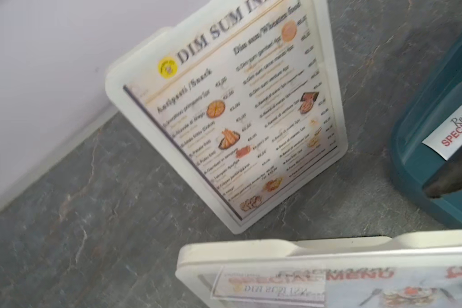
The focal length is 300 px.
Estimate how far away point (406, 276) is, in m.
0.15
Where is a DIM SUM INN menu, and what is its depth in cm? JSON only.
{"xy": [231, 87], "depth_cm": 23.9}
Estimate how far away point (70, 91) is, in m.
0.43
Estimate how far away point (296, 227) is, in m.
0.36
